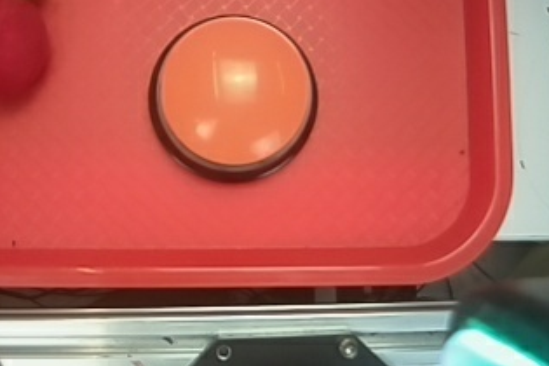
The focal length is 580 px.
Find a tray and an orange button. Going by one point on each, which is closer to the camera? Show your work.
Tray: pixel (440, 7), depth ≈ 31.9 cm
Orange button: pixel (232, 94), depth ≈ 27.5 cm
Depths: 27.5 < 31.9
Closer: orange button
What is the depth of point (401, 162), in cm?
31.1
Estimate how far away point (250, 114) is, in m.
0.276
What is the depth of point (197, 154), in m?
0.274
